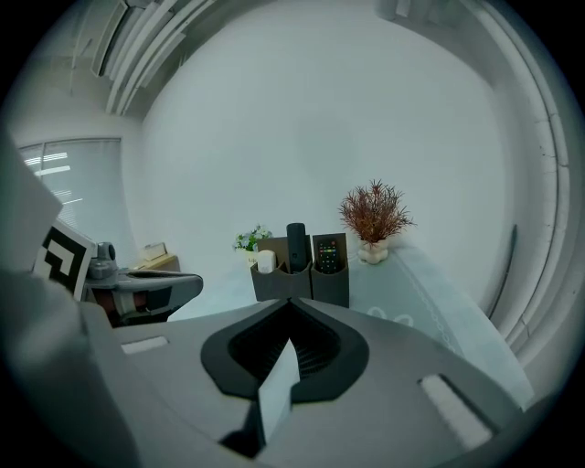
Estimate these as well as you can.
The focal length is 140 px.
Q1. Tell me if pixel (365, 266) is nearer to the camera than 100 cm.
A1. Yes.

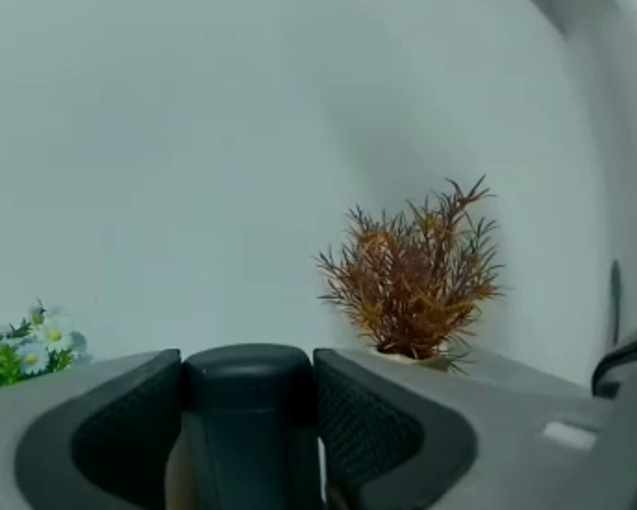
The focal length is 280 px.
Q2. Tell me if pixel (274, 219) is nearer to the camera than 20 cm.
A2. No.

